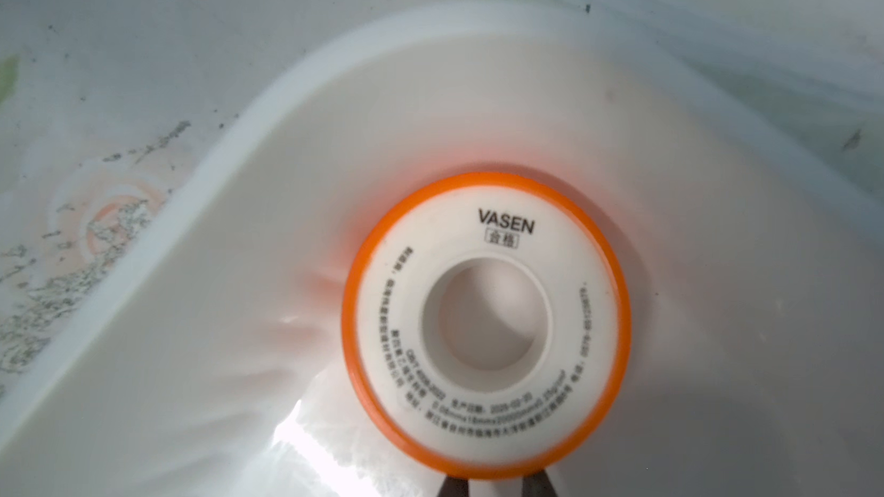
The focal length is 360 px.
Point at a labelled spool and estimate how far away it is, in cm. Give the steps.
Location: (511, 247)
Opposite edges: (341, 325), (630, 325)
Apparent size = 630 - 341 = 289 px
Actual size ~ 7.8 cm
Distance from the camera = focal length * actual size / apparent size = 360 * 7.8 / 289 = 9.7 cm
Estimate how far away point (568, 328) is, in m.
0.097
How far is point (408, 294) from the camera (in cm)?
9.6
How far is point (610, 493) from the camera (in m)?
0.110
